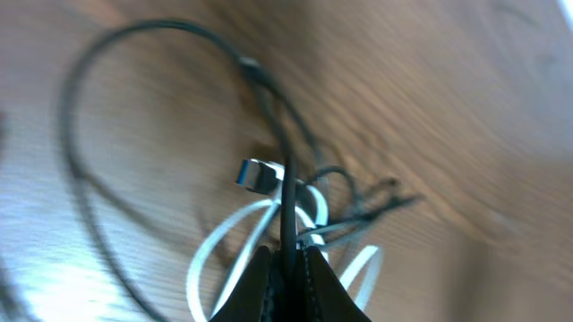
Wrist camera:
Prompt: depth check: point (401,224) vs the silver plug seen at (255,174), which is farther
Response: Of point (401,224) and the silver plug seen at (255,174), the more remote from the camera is point (401,224).

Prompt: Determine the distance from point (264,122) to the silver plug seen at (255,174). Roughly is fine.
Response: Going straight from point (264,122) to the silver plug seen at (255,174) covers 4 cm.

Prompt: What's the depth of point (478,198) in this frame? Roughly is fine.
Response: The distance from the camera to point (478,198) comes out to 36 cm.

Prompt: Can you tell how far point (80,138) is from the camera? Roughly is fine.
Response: The distance between the lens and point (80,138) is 16 cm.

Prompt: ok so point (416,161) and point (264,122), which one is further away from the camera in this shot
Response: Of point (416,161) and point (264,122), the more distant from the viewpoint is point (416,161).

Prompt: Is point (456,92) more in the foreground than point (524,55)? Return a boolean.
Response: True

